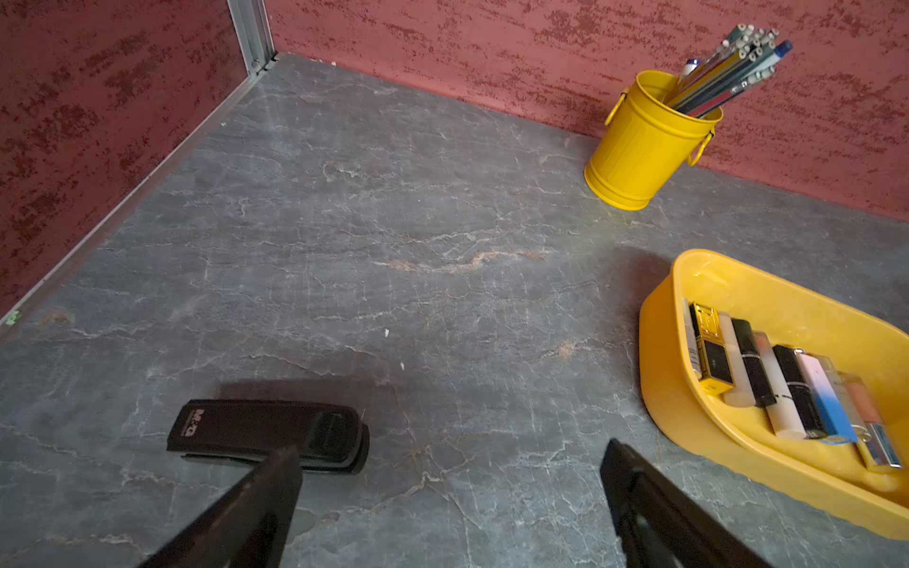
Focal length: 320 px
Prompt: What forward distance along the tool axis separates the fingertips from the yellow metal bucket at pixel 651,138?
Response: About 30.8 centimeters

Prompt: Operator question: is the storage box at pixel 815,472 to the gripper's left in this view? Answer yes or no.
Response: No

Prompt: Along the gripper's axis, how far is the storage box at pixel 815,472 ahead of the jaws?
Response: About 6.0 centimeters

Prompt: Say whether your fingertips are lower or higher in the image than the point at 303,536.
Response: Higher

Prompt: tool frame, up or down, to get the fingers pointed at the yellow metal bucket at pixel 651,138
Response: Up

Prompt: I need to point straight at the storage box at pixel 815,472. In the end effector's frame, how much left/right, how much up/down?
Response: Right by 21.9 centimeters; down by 9.3 centimeters

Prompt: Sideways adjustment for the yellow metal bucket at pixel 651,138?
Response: Right by 21.5 centimeters

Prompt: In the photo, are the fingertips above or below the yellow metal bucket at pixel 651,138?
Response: Below

